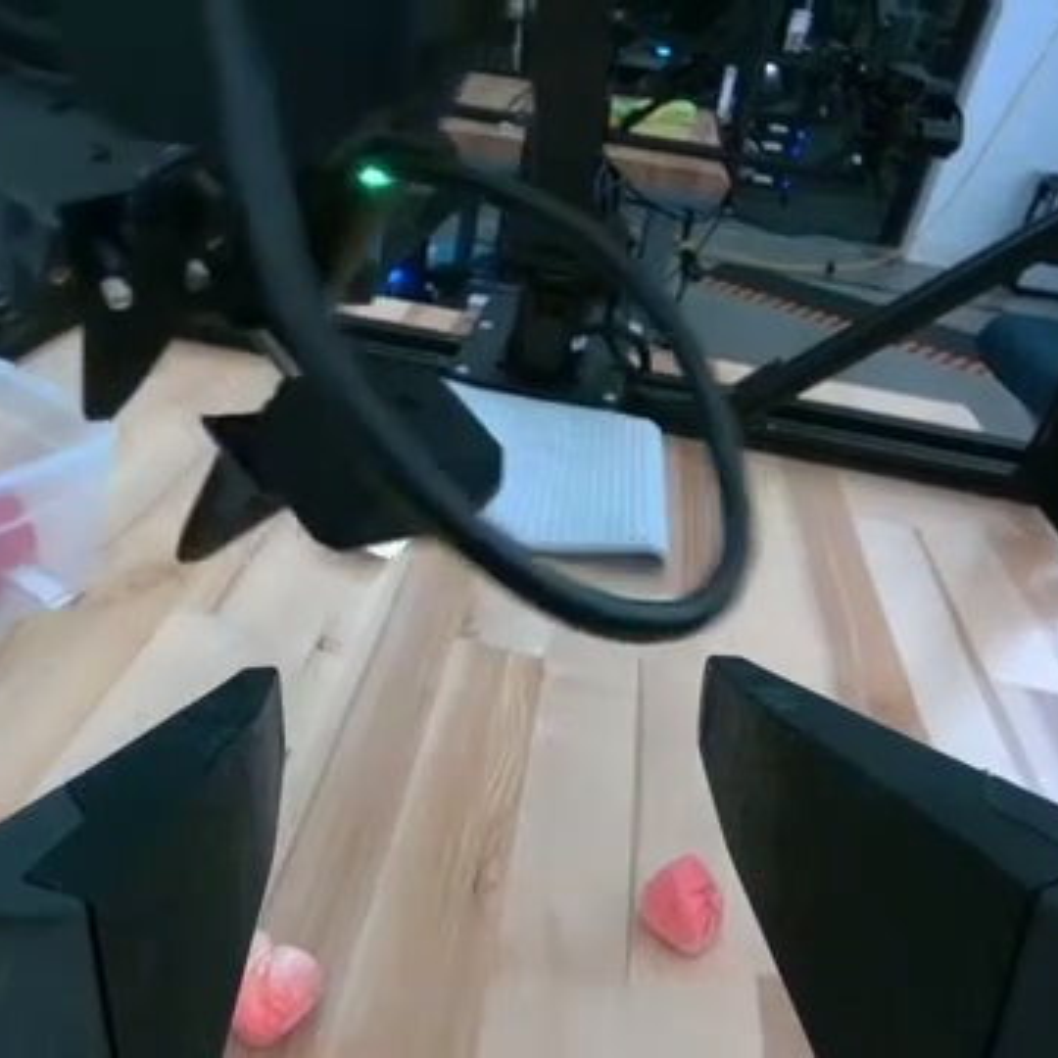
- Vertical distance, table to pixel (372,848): 0.0 cm
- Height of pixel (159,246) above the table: 22.1 cm
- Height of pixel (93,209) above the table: 22.8 cm
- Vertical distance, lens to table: 28.6 cm
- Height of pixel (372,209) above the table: 22.5 cm
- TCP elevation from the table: 21.1 cm
